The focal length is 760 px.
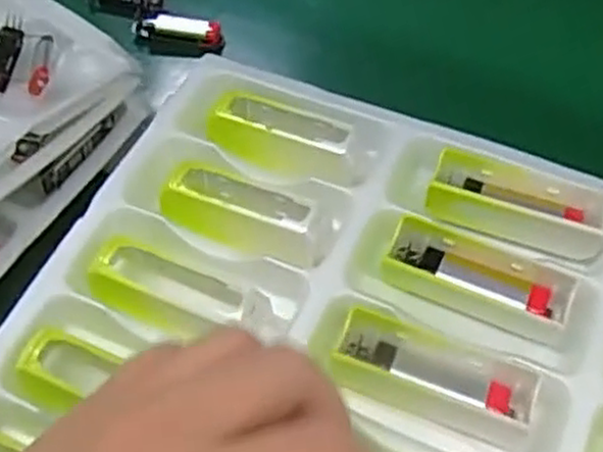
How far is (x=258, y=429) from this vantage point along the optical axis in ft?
0.69

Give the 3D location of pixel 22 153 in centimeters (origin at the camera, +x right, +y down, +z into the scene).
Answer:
(-16.8, -4.4, 45.4)

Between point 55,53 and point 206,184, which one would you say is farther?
point 55,53

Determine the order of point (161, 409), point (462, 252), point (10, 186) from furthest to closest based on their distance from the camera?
point (10, 186) > point (462, 252) > point (161, 409)

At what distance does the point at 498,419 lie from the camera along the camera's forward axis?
0.962 ft

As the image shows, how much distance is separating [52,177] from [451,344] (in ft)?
0.89

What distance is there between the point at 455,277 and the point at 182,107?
0.16 meters

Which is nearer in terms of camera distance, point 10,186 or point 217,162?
point 217,162

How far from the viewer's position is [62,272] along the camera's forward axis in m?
0.33

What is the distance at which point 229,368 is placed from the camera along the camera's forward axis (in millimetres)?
224

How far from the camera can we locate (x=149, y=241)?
0.35m

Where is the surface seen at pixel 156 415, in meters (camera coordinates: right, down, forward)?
(-0.040, 0.052, 0.208)

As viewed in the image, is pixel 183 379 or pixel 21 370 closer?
pixel 183 379

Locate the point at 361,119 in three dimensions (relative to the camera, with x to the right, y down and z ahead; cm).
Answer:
(3.0, -5.2, 38.0)

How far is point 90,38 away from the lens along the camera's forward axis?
19.55 inches

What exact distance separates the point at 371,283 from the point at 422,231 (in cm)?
3.3

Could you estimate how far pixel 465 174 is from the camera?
14.38 inches

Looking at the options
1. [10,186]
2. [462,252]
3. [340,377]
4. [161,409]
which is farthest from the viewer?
[10,186]

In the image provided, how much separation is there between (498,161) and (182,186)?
15.0cm

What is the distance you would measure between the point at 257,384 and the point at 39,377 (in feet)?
0.42

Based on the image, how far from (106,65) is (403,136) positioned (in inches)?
8.52

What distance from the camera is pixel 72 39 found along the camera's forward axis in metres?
0.50

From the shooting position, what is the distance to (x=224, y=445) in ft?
0.66
